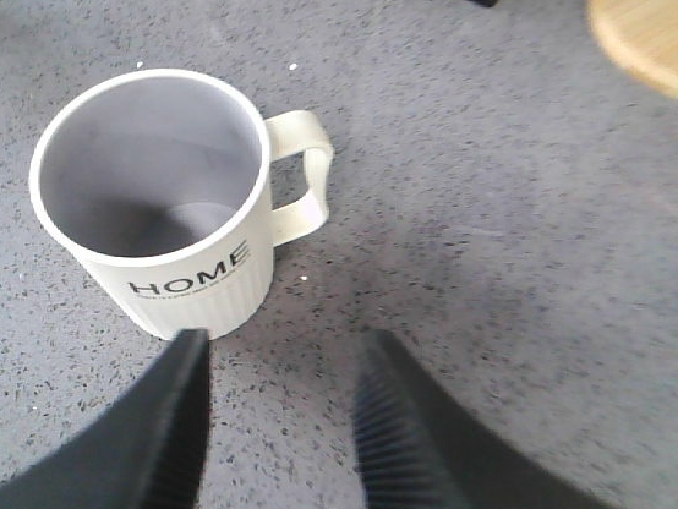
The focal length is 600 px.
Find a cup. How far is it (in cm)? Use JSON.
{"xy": [148, 180], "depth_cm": 27.7}
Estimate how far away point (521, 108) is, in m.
0.337
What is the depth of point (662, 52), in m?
0.339
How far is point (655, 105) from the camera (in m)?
0.334
